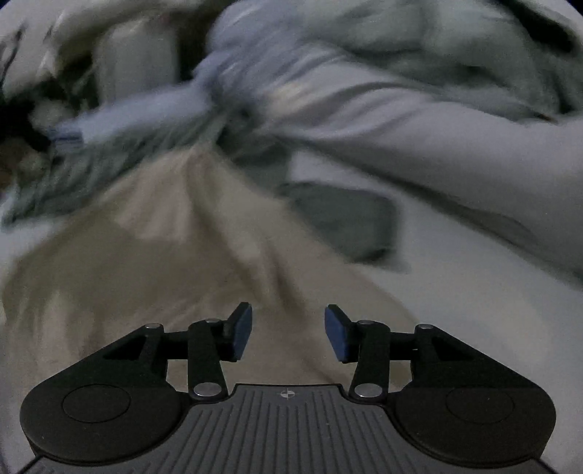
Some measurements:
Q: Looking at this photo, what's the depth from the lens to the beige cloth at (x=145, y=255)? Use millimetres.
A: 261 millimetres.
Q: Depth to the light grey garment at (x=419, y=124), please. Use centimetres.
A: 29.6 centimetres.
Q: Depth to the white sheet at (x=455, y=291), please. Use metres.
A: 0.284 metres.
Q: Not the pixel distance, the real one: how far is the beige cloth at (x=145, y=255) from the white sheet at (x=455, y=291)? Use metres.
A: 0.352 metres.
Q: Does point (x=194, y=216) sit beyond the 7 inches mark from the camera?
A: Yes.
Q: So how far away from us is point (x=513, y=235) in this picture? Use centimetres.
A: 26.6 centimetres.
